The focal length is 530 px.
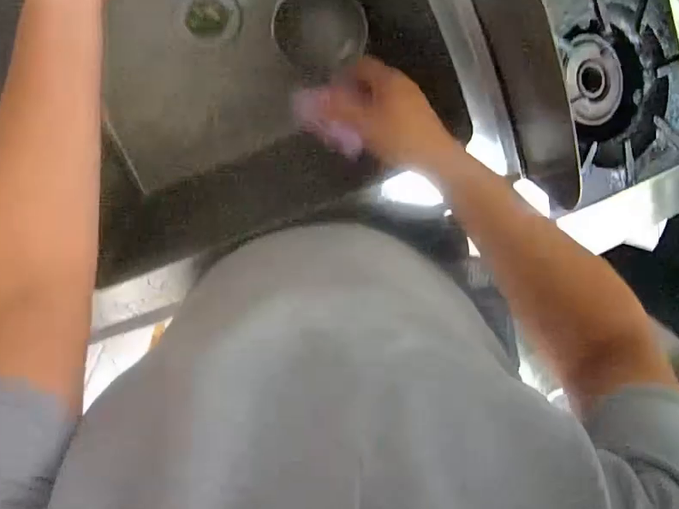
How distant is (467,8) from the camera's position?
519 millimetres

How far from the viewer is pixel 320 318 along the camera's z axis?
320 millimetres

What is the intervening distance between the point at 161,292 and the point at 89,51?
0.330 metres

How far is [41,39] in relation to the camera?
32.7 cm

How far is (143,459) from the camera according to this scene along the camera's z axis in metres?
0.234

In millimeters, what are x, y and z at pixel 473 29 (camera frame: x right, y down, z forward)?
(160, -240, 533)

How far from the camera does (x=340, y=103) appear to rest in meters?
0.520

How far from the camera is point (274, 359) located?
28.9cm

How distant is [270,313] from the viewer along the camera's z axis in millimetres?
330

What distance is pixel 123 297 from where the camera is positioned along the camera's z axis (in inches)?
23.86

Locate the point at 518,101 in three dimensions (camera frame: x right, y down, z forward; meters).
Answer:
(0.215, -0.170, 0.570)

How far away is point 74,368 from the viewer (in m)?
0.308

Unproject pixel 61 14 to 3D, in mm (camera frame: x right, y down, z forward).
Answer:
(-207, -193, 340)
